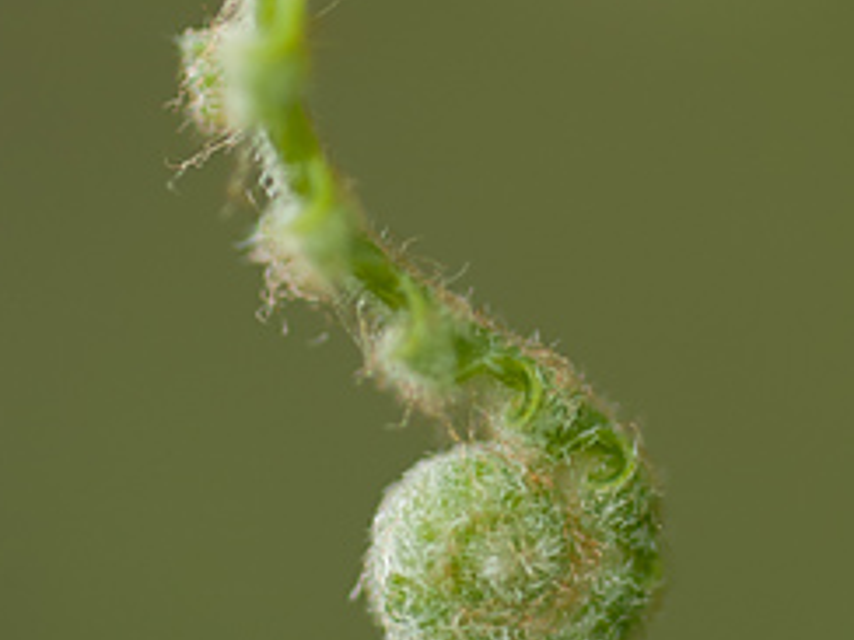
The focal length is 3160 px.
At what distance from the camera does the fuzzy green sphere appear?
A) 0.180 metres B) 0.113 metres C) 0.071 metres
B)

